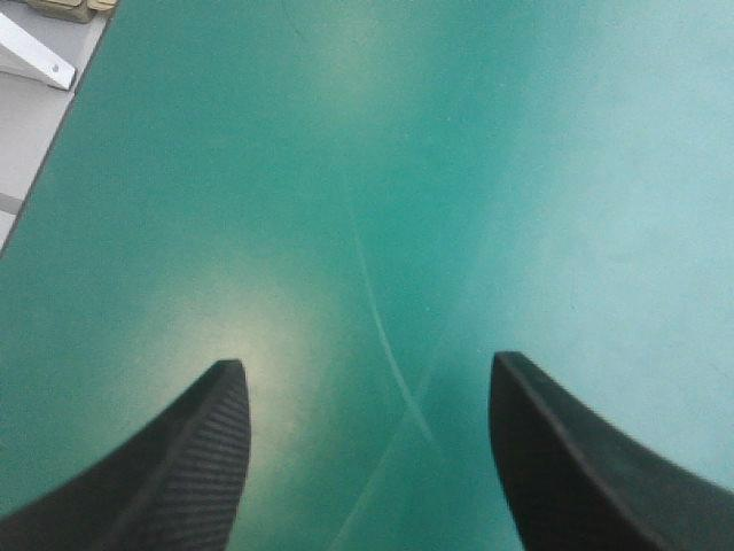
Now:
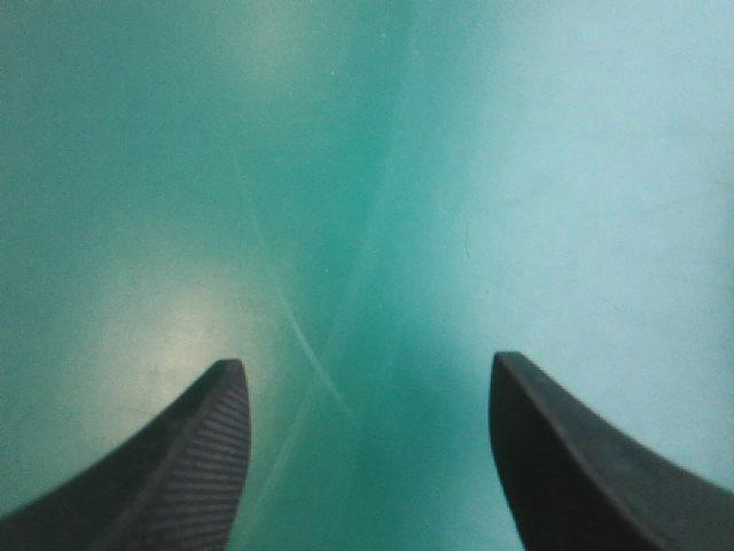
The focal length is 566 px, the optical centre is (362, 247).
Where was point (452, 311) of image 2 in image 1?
[553, 359]
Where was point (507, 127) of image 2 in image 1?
[621, 176]
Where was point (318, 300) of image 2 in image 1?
[414, 333]
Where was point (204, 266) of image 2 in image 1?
[305, 290]
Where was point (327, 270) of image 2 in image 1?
[425, 304]
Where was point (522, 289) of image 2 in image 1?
[629, 344]
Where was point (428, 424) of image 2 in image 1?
hidden
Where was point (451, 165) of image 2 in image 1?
[559, 210]
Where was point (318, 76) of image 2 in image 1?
[429, 113]
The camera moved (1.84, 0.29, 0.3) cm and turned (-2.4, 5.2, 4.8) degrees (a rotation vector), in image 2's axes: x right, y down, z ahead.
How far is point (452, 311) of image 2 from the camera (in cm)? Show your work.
Match in image 1: (553, 359)
Lens distortion: small
Corrected for the turn = (553, 359) rotated by (2.4, -5.2, -4.8) degrees = (504, 318)
Disparity in x = 504 - 452 = 52 px
Pixels from centre = 504 - 362 = 142 px
Depth = (focal length · move right - pixels from centre · move ahead) / disparity = (566 · 1.84 - 142 · 0.3) / 52 = (1041.44 - 42.6) / 52 = 998.84 / 52 = 19.2 cm
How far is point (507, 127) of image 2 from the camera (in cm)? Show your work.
Match in image 1: (621, 176)
Lens distortion: small
Corrected for the turn = (621, 176) rotated by (2.4, -5.2, -4.8) degrees = (555, 136)
Disparity in x = 555 - 507 = 48 px
Pixels from centre = 555 - 362 = 193 px
Depth = (focal length · move right - pixels from centre · move ahead) / disparity = (566 · 1.84 - 193 · 0.3) / 48 = (1041.44 - 57.9) / 48 = 983.54 / 48 = 20.5 cm
